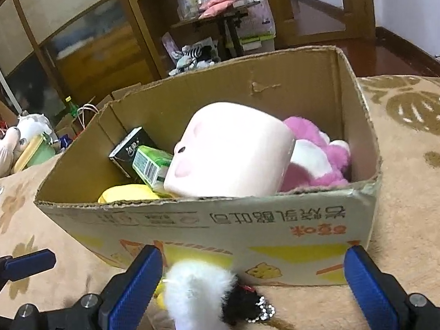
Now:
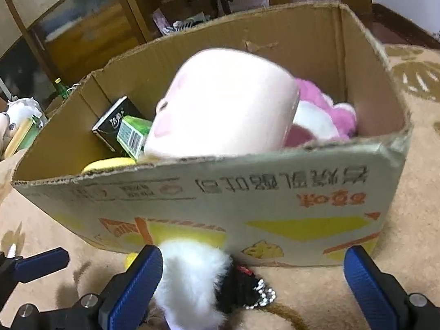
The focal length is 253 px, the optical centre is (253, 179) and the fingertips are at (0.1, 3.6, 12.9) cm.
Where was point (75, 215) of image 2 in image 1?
[97, 235]
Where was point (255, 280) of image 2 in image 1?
[256, 296]
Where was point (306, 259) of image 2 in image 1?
[301, 280]
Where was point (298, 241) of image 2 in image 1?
[293, 263]
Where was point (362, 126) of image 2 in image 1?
[353, 162]
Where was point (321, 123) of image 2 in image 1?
[317, 160]
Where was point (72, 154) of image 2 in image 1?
[91, 178]
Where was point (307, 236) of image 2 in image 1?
[300, 260]
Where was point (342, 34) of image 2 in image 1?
[339, 75]
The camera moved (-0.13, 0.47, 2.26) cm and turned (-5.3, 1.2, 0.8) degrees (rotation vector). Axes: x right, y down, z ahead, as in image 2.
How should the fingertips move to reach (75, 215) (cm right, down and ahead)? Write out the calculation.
Match in image 1: (97, 235)
Lens distortion: too large to triangulate
Depth ≈ 13.5 cm
Right of the camera ≈ -11.8 cm
Down from the camera ≈ 2.3 cm
From the fingertips = (right, down, depth) - fingertips = (-11.8, 2.3, 13.5) - (0.1, 3.6, 12.9) = (-11.9, -1.3, 0.6) cm
Between the fingers? no
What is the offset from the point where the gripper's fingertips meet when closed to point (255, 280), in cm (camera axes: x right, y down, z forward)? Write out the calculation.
Match in image 1: (256, 296)
Lens distortion: too large to triangulate
Depth ≈ 14.1 cm
Right of the camera ≈ 0.1 cm
Down from the camera ≈ 5.9 cm
From the fingertips = (right, down, depth) - fingertips = (0.1, 5.9, 14.1) - (0.1, 3.6, 12.9) = (0.0, 2.3, 1.2) cm
Between the fingers? no
